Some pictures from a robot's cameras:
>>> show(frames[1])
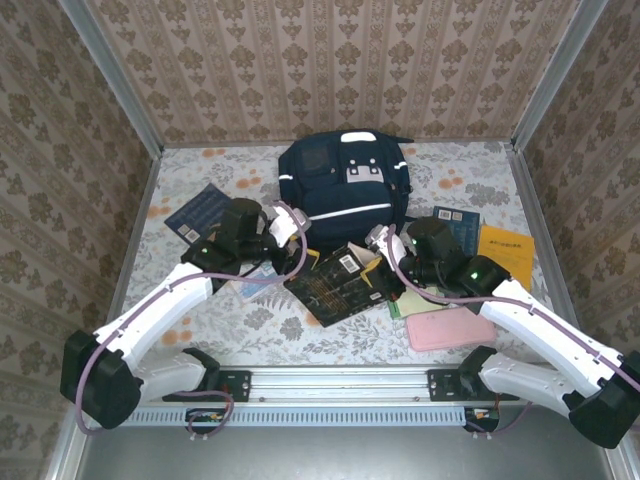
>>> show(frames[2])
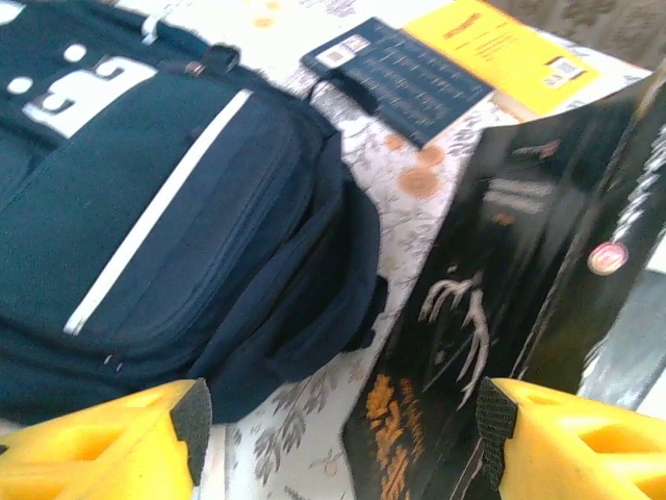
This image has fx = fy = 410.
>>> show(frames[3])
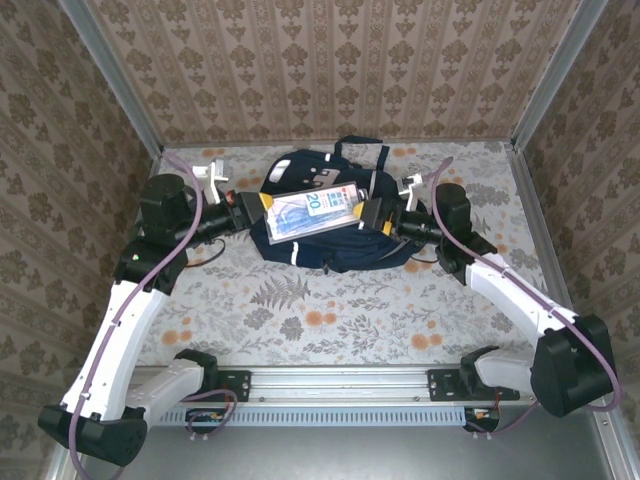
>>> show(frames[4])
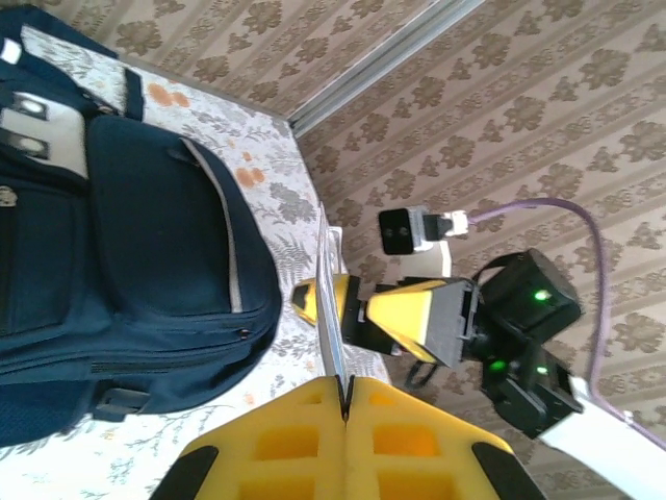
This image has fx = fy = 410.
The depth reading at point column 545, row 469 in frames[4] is 0.691 metres.
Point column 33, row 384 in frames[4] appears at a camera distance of 0.280 metres.
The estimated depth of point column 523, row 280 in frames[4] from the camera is 0.339 metres.
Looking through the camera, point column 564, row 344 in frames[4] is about 0.720 metres away.
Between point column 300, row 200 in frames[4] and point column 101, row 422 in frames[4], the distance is 0.543 metres.
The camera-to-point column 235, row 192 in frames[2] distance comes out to 0.293 metres.
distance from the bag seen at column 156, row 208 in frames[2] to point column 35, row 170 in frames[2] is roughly 0.103 metres
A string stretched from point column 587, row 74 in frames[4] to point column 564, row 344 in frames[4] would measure 0.471 metres.
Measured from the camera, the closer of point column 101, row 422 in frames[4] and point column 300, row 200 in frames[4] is point column 101, row 422 in frames[4].
